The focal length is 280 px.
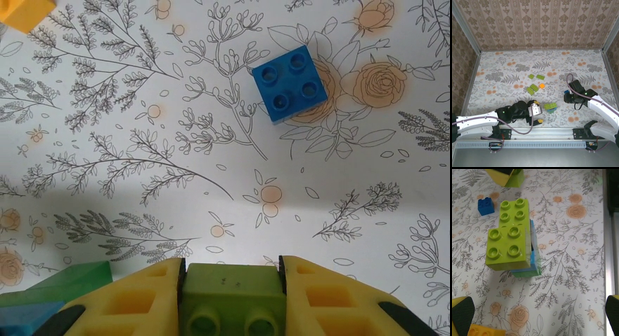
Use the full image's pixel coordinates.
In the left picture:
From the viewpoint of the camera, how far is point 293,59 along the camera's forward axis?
14.5 centimetres

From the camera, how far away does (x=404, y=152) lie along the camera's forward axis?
0.506 feet

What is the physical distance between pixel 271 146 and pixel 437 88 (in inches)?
3.76

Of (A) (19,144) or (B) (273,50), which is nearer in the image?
(B) (273,50)

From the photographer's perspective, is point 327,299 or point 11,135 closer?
point 327,299

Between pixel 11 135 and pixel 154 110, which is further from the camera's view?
pixel 11 135

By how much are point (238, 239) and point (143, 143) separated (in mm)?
90

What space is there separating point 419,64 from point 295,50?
7.1cm

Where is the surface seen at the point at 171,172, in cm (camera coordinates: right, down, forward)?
(-3.7, 0.3, 18.3)

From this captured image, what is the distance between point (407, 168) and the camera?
15.4 cm

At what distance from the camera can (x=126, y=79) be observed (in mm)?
186

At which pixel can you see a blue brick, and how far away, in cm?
(292,83), 14.7 cm

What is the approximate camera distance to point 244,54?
6.66 inches

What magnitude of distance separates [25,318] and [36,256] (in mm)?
97

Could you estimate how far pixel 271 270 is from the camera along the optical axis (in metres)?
0.09

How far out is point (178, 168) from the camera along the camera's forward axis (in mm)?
181

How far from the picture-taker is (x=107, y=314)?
0.06 meters

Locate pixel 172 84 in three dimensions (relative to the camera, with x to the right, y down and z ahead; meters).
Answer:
(-0.036, -0.055, 0.179)
